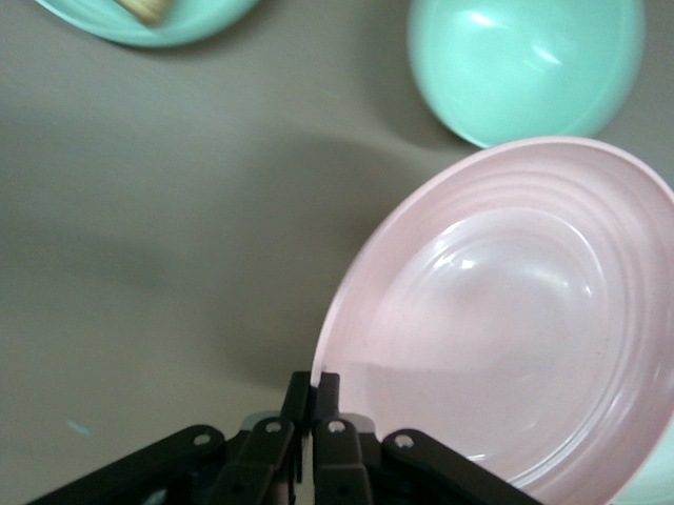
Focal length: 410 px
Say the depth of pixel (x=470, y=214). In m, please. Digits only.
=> 0.168
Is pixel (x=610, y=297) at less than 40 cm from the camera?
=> yes
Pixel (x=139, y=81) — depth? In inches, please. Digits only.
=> 11.2
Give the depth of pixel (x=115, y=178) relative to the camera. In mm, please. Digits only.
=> 298
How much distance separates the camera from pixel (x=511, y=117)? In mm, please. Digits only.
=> 287
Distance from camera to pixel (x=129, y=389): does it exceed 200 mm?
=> yes
